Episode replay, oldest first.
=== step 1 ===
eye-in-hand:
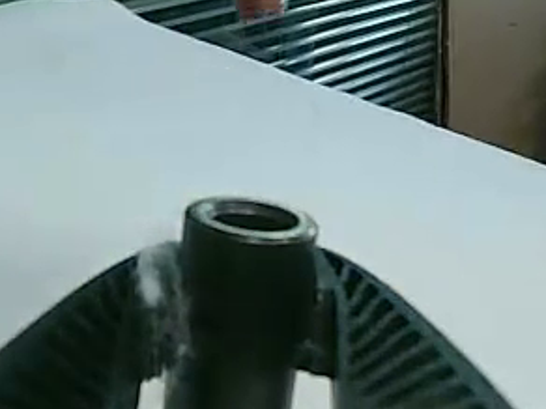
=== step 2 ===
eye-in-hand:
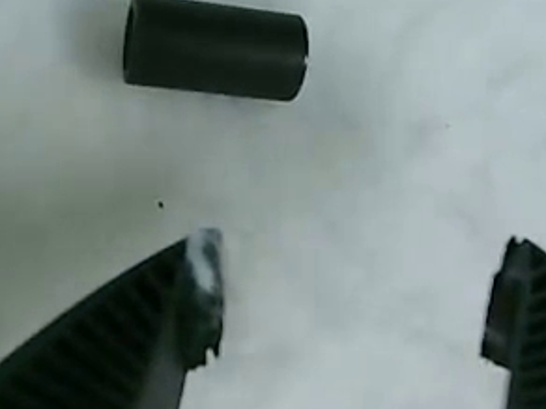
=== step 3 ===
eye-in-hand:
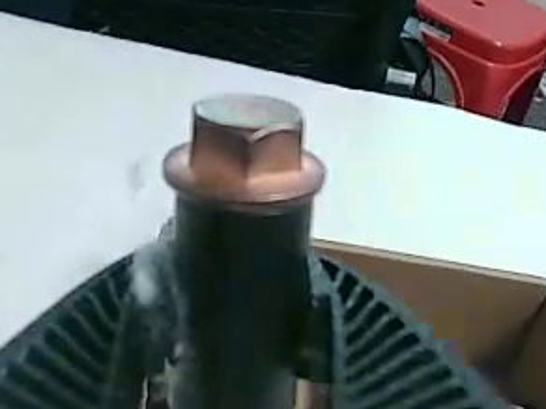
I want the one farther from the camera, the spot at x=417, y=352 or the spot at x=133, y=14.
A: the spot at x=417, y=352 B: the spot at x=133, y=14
B: the spot at x=133, y=14
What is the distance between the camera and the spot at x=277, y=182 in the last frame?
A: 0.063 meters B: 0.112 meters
B: 0.112 meters
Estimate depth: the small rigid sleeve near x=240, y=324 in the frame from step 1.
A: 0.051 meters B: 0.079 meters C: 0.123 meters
C: 0.123 meters
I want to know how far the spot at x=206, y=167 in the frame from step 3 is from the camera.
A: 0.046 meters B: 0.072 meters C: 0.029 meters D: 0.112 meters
D: 0.112 meters
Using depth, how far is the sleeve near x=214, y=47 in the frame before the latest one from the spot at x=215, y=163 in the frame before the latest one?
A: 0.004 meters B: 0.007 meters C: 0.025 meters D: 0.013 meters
C: 0.025 meters
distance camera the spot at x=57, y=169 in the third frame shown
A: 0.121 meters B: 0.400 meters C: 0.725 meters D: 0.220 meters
B: 0.400 meters
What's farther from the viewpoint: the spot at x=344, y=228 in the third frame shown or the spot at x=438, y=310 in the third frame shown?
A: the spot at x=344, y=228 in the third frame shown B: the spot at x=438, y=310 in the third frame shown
A: the spot at x=344, y=228 in the third frame shown
